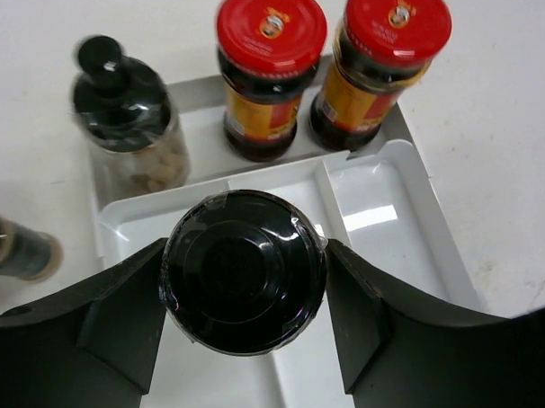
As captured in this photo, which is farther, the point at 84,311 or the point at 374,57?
the point at 374,57

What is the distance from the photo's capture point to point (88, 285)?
3.57 inches

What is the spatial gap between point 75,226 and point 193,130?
13.4cm

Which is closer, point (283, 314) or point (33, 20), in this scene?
point (283, 314)

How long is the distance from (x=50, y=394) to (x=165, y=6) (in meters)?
0.399

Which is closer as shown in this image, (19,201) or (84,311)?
(84,311)

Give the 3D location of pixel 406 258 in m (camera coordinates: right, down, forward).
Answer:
(0.116, 0.047, 0.307)

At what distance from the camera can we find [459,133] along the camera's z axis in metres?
0.355

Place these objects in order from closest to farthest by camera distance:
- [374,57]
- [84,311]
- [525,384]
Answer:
[525,384]
[84,311]
[374,57]

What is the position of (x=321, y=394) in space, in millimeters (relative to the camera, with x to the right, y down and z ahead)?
(38, 147, 268)

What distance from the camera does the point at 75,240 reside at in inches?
11.28

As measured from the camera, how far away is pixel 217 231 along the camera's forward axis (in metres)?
0.115

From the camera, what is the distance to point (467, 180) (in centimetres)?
34.0

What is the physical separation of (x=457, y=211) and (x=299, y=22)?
229 mm

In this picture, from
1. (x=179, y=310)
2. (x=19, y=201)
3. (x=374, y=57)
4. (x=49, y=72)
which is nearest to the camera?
(x=179, y=310)

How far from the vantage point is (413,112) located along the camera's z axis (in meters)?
0.358

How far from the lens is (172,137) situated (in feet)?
0.794

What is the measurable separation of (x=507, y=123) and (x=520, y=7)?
0.160 m

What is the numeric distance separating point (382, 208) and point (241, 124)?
0.148m

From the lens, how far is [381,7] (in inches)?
8.38

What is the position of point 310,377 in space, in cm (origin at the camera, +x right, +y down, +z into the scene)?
(3.0, 13.5, 27.0)

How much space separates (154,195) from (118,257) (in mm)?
62

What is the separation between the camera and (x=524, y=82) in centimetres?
38.3
